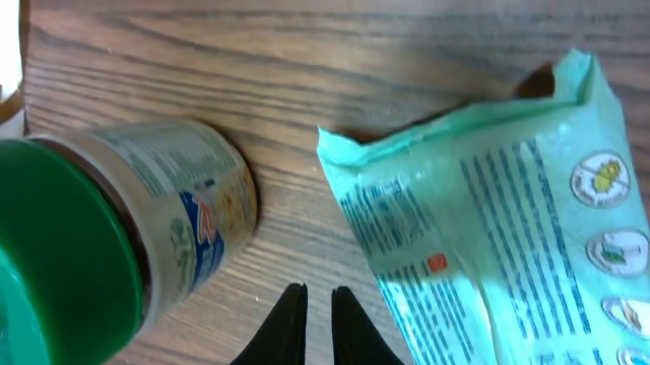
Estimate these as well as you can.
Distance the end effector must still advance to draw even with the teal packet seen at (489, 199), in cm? 0.8 cm.
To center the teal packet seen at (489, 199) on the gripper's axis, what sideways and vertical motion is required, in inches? Right 1.8 in and up 1.2 in.
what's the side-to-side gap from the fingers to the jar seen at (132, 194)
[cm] Left 4.9 cm.
